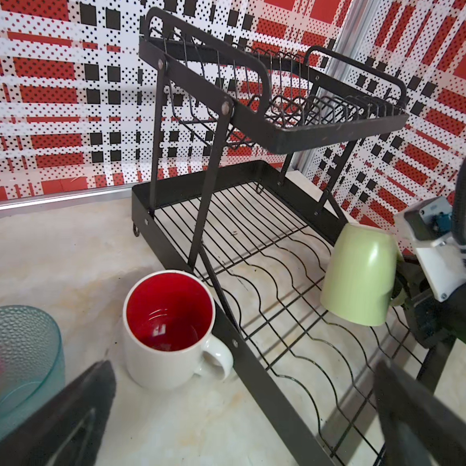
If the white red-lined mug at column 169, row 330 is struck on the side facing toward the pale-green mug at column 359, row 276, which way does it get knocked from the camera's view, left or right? left
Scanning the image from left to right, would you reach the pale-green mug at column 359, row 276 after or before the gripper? after
